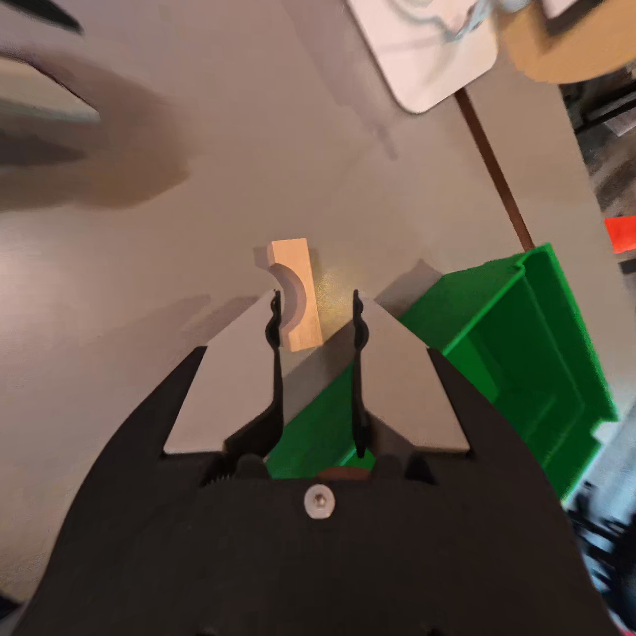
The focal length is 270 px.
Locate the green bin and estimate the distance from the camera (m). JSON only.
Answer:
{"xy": [516, 361], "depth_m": 0.317}

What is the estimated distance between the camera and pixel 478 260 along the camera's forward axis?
0.327 meters

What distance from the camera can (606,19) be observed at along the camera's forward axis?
14.9 cm

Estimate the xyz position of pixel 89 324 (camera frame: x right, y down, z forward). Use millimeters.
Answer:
(-166, 5, 194)

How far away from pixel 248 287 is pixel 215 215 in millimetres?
64

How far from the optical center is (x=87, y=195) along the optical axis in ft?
0.623

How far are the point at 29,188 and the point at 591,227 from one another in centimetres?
64.7

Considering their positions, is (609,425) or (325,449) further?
(609,425)

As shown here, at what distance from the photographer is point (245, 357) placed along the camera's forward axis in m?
0.089

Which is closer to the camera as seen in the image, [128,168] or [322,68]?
[128,168]

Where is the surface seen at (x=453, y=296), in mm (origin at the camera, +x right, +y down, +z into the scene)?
(125, -20, 247)

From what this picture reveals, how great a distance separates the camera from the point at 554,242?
0.375m

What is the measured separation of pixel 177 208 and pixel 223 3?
17.0cm

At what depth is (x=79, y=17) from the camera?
7.22 inches

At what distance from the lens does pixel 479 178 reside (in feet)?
1.048

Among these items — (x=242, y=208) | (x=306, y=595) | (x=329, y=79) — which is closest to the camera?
(x=306, y=595)

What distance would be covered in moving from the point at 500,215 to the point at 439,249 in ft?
0.357

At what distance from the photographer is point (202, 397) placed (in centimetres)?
7.4
